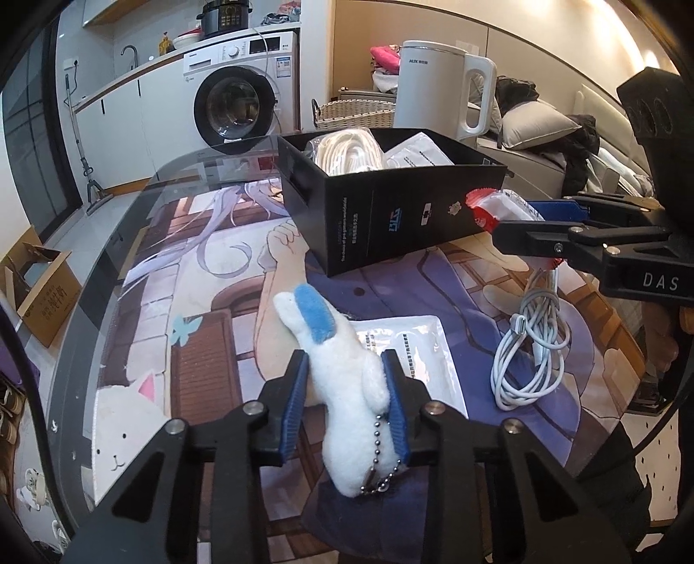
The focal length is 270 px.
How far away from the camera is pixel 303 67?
941 mm

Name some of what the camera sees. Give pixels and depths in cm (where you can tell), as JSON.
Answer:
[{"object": "bead chain", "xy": [377, 443]}, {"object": "blue ear", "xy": [314, 314], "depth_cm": 12.5}, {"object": "box", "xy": [390, 217], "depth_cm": 17.4}]

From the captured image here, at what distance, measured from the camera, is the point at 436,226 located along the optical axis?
0.201 metres

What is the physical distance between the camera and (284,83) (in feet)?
3.186

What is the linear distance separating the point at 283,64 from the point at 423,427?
1407 millimetres

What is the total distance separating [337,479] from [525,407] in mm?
113

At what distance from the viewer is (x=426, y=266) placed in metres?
0.201

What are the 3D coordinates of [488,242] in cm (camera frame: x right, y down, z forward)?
(13.8, -4.4, 22.9)

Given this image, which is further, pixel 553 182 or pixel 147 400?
pixel 553 182

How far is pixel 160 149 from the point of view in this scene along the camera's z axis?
3.981 ft

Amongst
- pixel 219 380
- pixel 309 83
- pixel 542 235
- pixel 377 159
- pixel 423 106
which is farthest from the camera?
pixel 309 83

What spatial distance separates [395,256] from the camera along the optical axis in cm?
20.5

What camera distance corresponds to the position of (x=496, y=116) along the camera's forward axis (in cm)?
98.4

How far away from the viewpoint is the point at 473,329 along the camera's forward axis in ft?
0.520

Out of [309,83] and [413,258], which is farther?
[309,83]

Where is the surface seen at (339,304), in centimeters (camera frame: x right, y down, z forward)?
(-0.4, 1.0, 17.1)

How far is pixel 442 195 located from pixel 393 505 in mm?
196

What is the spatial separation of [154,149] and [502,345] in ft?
6.356
